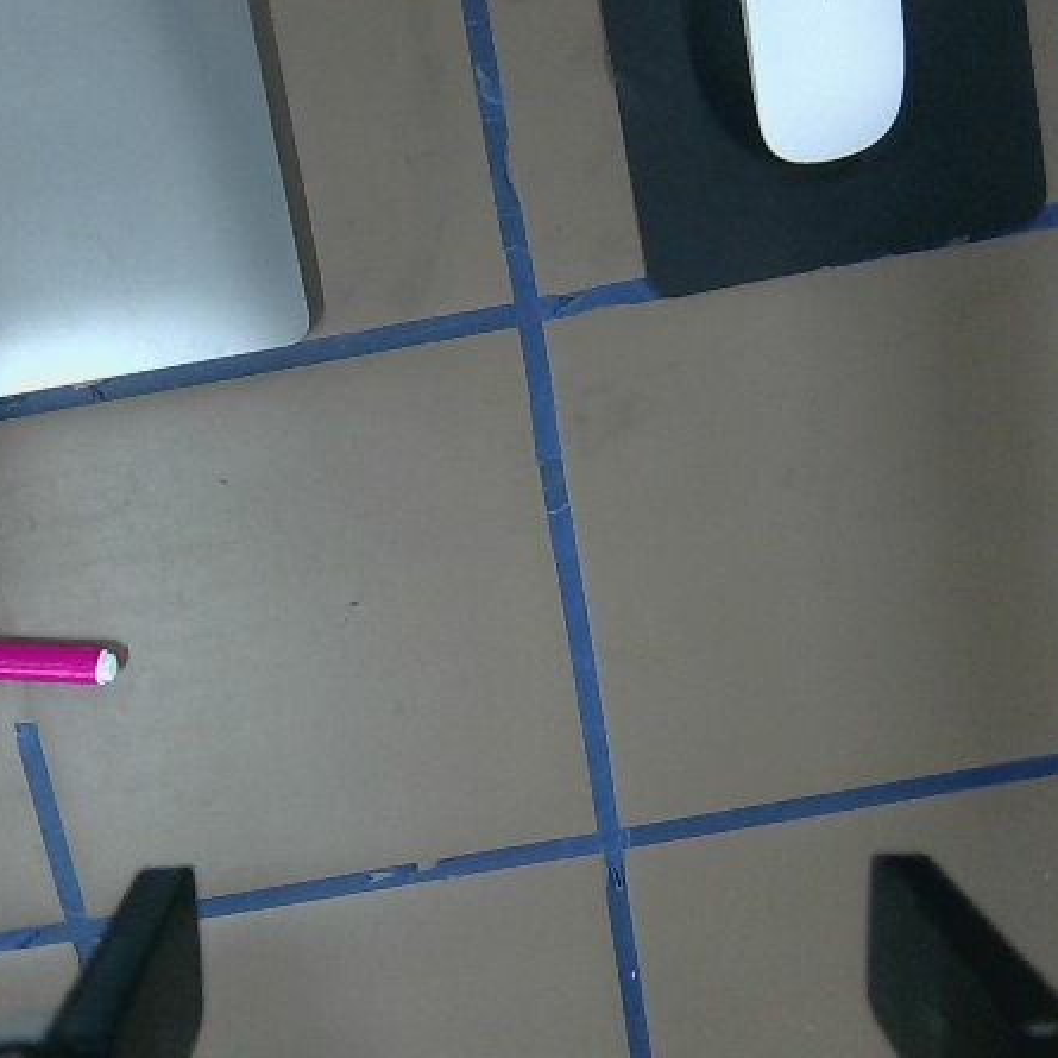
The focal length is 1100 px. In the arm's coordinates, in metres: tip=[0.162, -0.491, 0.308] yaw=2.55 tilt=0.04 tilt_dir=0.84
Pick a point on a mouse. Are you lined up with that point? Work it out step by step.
Mouse: pixel (816, 10)
Going straight down, the gripper lands at: (479, 529)
Offset right in the image ≈ 0.128 m
Offset up in the image ≈ 0.202 m
Image right, in the arm's axes = (cos(yaw), sin(yaw)) = (cos(2.55), sin(2.55)) = (-0.830, 0.558)
Image up, in the arm's axes = (-sin(yaw), cos(yaw)) = (-0.558, -0.830)
Move = offset right × image right + offset up × image up = 0.128 × (-0.830, 0.558) + 0.202 × (-0.558, -0.830) = (-0.219, -0.096) m
Goal = tip + move = (0.162, -0.491) + (-0.219, -0.096) = (-0.057, -0.587) m
Distance to move = √((-0.219)² + (-0.096)²) = 0.239 m
Lined up (within 0.02 m)? 0.239 ≥ 0.02, so no
